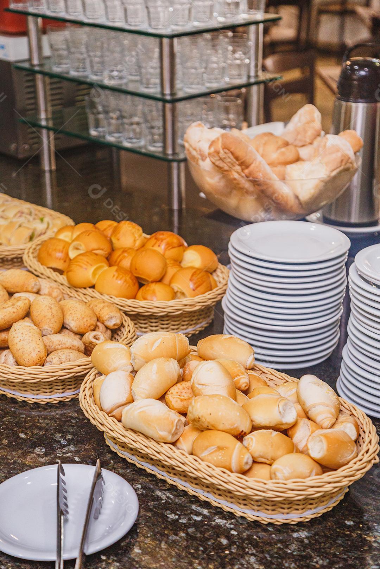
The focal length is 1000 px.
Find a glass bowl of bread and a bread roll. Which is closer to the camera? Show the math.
Glass bowl of bread: pixel (273, 168), depth ≈ 161.7 cm
Bread roll: pixel (219, 414), depth ≈ 116.2 cm
Comparison: 116.2 < 161.7
Closer to the camera: bread roll
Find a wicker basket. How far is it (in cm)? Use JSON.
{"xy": [140, 309], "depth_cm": 149.3}
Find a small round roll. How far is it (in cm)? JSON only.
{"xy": [221, 451], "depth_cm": 115.3}
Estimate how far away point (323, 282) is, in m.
1.394
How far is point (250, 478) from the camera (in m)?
1.137
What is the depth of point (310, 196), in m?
1.586
